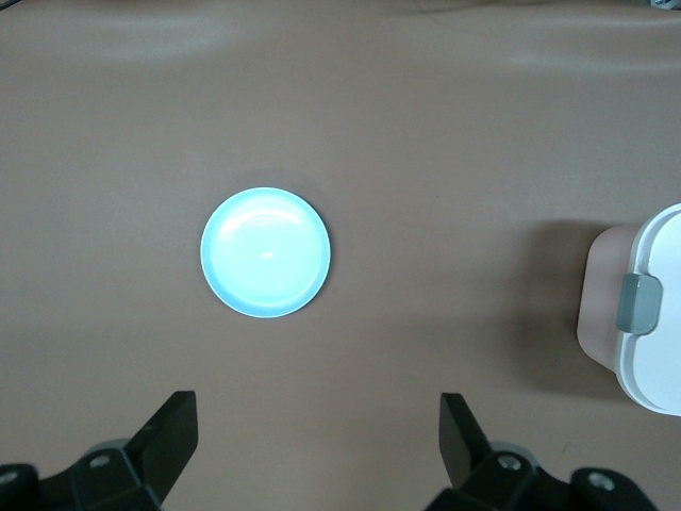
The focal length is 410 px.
From this photo, how wide is the blue plate? A rough figure will do. Answer: 19 centimetres
What is the distance between the camera and the blue plate? A rough figure will do. Answer: 60 centimetres
